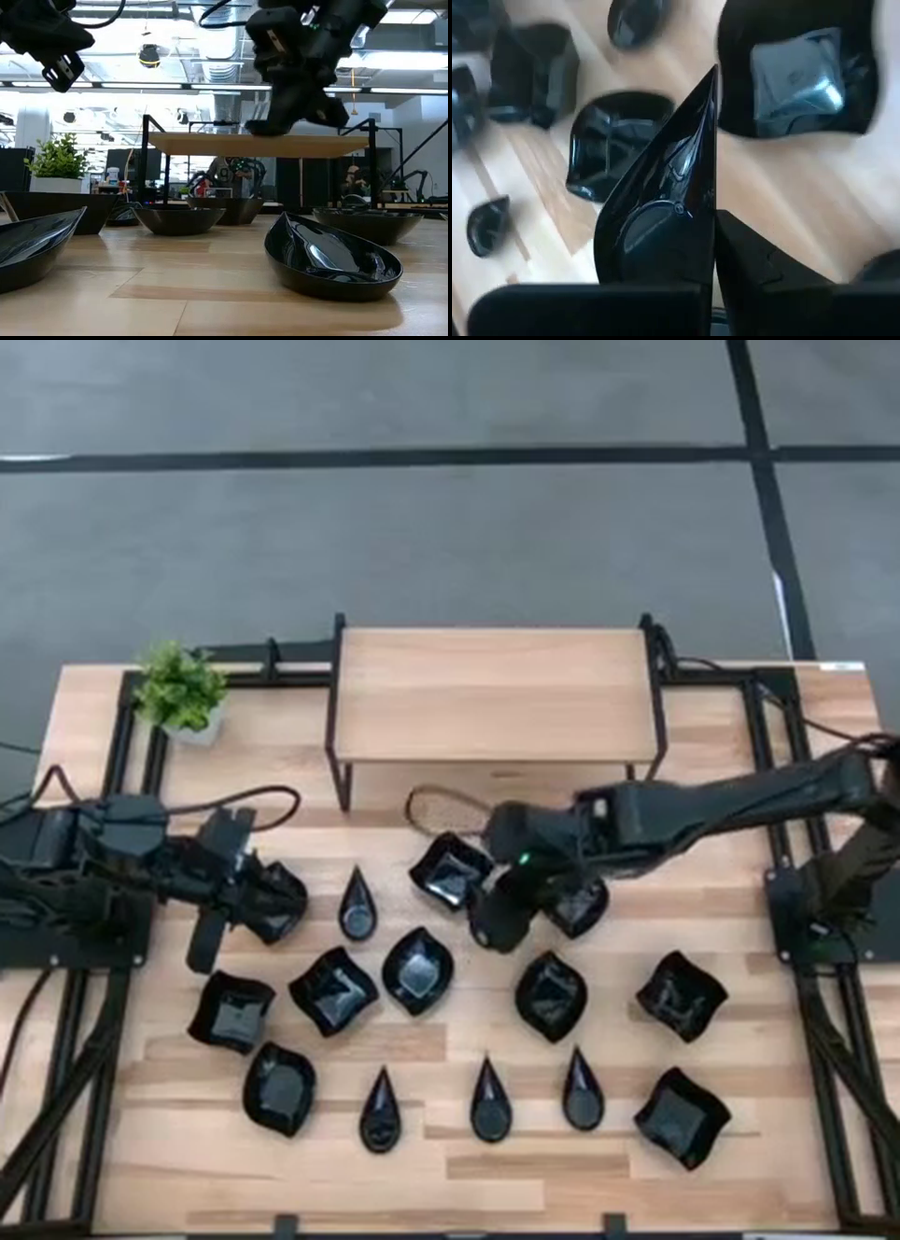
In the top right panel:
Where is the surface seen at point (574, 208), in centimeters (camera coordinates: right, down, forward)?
(-9.1, 3.6, 27.2)

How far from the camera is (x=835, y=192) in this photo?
0.622 feet

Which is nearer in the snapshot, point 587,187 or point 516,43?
point 587,187

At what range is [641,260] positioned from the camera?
11.3 cm

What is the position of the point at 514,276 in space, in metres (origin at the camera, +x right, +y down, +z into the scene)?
(-0.159, 0.107, 0.299)

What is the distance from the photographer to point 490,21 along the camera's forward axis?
0.989 ft

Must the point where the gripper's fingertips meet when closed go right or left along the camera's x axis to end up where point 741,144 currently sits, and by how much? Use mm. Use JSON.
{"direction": "right", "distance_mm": 33}

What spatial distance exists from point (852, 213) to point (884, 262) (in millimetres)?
33

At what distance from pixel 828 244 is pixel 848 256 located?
1.3 cm

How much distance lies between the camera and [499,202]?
11.52 inches

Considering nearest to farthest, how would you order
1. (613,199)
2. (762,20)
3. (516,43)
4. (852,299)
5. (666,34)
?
(852,299) < (613,199) < (762,20) < (666,34) < (516,43)

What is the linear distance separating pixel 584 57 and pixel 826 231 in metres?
0.241

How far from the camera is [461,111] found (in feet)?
0.999

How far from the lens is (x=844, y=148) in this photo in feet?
0.617

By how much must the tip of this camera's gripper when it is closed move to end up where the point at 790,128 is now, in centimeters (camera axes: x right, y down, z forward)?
(5.4, -4.2, 6.6)

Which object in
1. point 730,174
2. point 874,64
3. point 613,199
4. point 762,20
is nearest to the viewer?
point 613,199

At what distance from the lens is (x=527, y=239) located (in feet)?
0.964

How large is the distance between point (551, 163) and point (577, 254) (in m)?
0.087

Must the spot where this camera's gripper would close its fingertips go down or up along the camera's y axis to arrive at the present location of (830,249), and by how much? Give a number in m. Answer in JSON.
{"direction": "down", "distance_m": 0.033}

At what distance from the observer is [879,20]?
181 millimetres

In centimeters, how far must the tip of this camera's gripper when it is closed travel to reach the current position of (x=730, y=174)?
11.2

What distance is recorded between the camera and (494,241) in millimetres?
299

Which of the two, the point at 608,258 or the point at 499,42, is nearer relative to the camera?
the point at 608,258

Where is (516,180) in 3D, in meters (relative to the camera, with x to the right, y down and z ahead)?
(-0.157, 0.012, 0.300)

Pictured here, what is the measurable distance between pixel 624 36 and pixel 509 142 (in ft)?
0.530

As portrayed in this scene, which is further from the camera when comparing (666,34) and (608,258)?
(666,34)

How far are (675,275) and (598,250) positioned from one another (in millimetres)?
68
